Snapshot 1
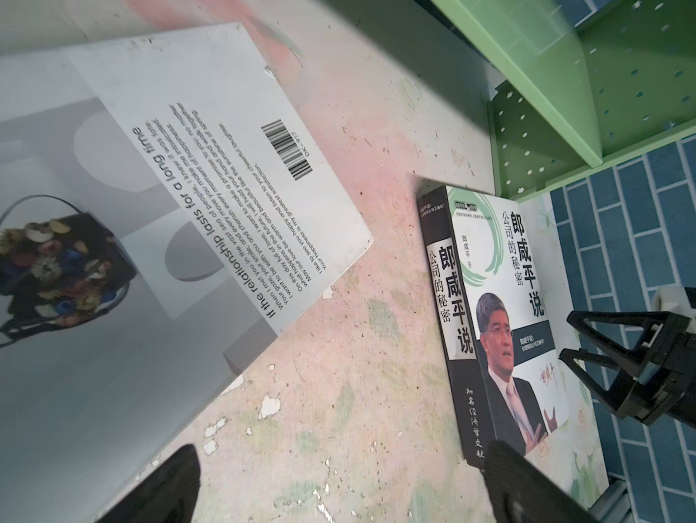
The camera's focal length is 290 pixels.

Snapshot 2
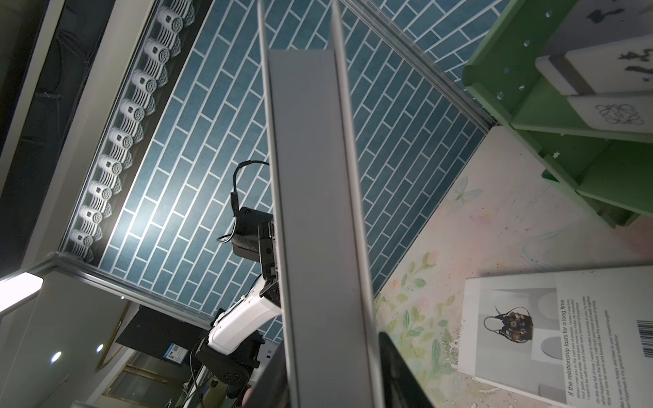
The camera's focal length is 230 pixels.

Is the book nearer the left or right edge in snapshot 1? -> left
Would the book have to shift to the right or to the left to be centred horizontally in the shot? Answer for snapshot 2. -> left
